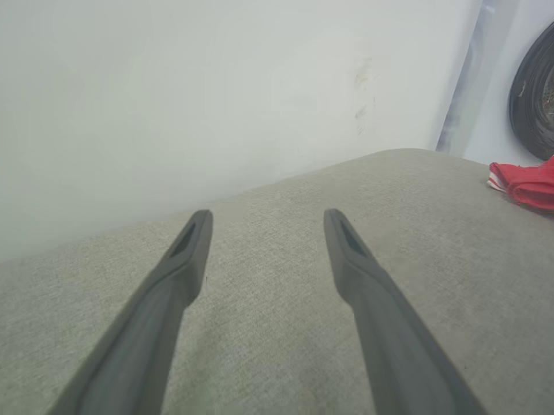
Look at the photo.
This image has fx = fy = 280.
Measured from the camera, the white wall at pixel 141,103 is 396 mm away.
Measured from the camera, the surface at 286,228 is 260 mm away.
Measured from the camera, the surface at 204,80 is 437 mm away.
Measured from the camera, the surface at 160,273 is 75 mm away.
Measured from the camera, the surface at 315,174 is 409 mm away.
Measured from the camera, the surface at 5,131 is 319 mm away.
